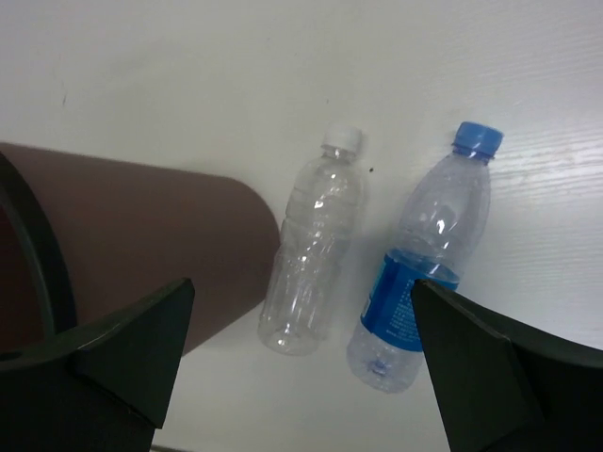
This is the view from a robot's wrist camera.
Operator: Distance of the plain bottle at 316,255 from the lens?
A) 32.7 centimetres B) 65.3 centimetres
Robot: A) 32.7 centimetres
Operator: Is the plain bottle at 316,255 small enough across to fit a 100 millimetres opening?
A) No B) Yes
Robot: B) Yes
